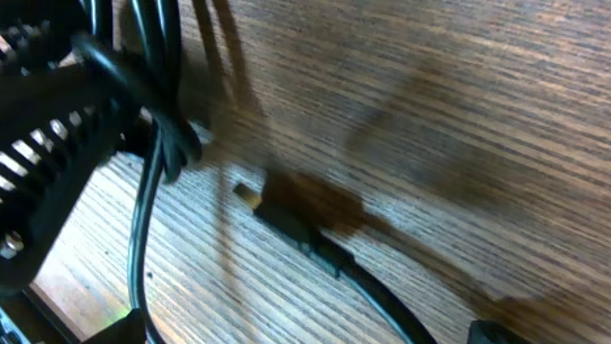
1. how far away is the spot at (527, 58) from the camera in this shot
0.072 metres.
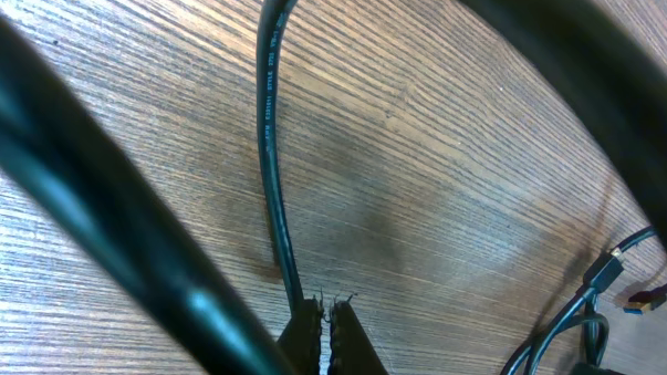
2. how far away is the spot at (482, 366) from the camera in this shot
0.206 metres.
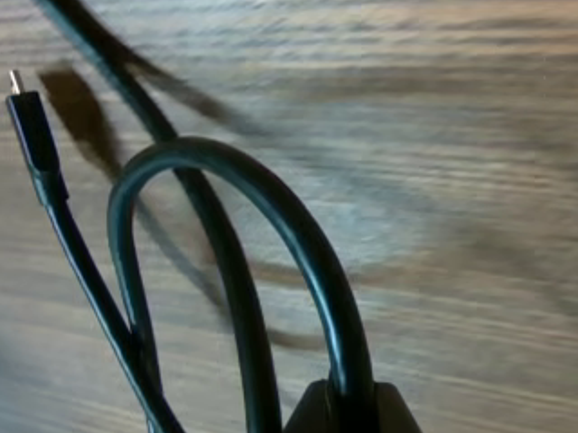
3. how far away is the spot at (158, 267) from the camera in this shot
0.180 metres.
